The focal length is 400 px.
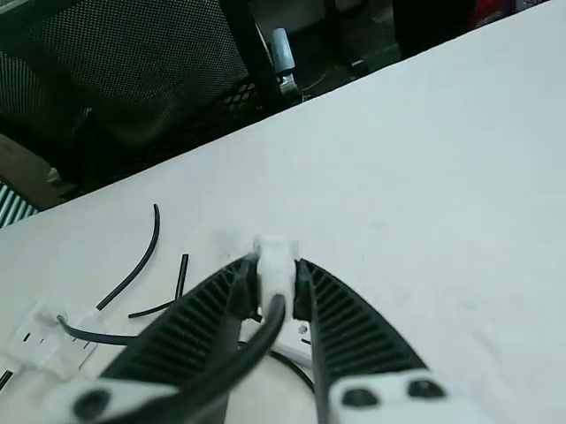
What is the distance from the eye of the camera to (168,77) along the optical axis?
25.49 inches

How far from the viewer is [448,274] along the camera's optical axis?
259 millimetres

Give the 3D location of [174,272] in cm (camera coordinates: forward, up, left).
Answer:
(33.6, -5.1, 9.9)

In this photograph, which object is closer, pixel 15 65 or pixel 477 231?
pixel 477 231

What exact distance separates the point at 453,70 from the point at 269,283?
1.129 ft

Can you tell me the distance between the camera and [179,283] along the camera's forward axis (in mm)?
322

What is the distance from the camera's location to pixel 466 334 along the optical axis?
0.233 meters

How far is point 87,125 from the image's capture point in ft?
2.227

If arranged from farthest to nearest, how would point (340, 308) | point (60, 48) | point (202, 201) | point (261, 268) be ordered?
1. point (60, 48)
2. point (202, 201)
3. point (261, 268)
4. point (340, 308)

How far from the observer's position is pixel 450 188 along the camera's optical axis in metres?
0.300

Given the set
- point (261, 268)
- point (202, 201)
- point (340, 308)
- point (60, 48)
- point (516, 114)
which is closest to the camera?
point (340, 308)

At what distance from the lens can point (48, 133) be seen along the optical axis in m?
0.675

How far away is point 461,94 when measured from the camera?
1.180 ft

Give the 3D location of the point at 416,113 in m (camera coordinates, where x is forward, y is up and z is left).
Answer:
(0.362, 0.090, -0.113)

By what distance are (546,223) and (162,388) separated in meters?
0.265

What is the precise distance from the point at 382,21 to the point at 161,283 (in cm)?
162.7

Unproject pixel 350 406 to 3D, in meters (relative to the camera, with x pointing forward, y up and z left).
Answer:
(0.072, -0.035, -0.010)

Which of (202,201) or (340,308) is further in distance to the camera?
(202,201)

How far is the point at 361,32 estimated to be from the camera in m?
1.642

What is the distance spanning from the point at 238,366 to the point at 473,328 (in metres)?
0.189

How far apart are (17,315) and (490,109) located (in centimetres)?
45.5

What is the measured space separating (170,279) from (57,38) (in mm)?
435

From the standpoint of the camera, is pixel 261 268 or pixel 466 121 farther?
pixel 466 121
